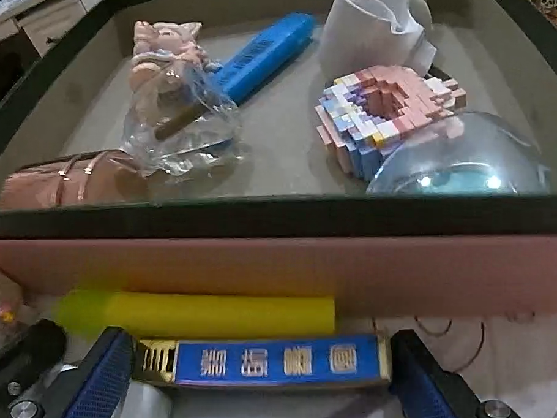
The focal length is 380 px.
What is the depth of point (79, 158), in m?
0.127
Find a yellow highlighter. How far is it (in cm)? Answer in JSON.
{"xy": [84, 312], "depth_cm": 12.3}
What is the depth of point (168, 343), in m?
0.113
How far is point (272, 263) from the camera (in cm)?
9.6
